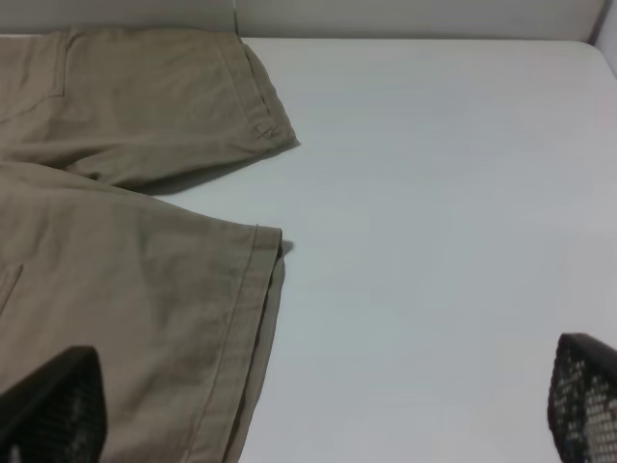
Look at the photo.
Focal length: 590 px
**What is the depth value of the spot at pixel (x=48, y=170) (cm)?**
The spot at pixel (x=48, y=170) is at a depth of 46.0 centimeters.

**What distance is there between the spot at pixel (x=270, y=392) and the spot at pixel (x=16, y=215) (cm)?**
A straight line from the spot at pixel (x=270, y=392) to the spot at pixel (x=16, y=215) would be 22.5 centimeters long.

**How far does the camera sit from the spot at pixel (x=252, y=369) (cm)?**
The depth of the spot at pixel (x=252, y=369) is 35.9 centimeters.

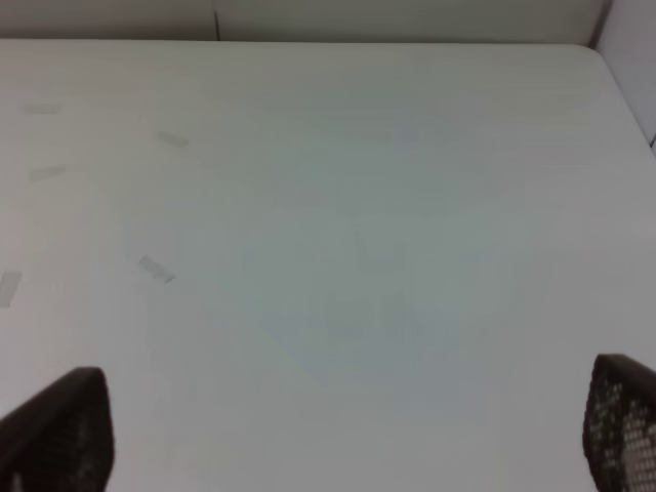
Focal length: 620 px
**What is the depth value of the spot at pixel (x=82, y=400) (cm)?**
The spot at pixel (x=82, y=400) is at a depth of 9.7 centimeters.

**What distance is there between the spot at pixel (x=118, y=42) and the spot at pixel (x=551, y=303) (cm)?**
A straight line from the spot at pixel (x=118, y=42) to the spot at pixel (x=551, y=303) would be 44.2 centimeters long.

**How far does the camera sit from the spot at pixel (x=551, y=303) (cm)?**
The depth of the spot at pixel (x=551, y=303) is 40.3 centimeters.

